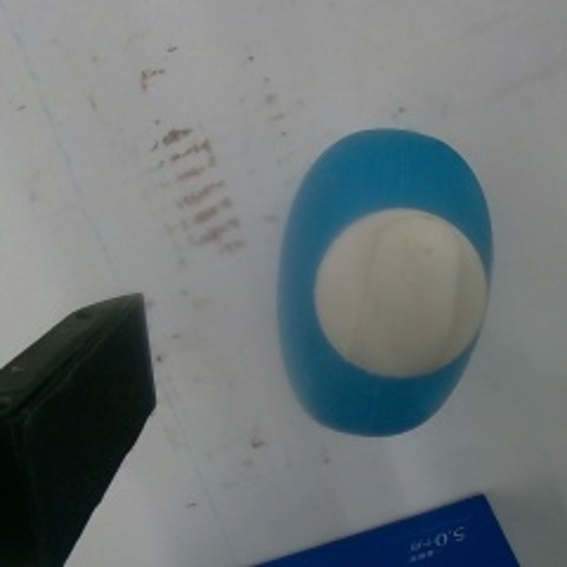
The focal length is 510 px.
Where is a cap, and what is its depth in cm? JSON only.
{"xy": [400, 294], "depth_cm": 9.2}
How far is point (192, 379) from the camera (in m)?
0.302
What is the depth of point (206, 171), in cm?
28.4
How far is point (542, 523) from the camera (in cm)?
31.4
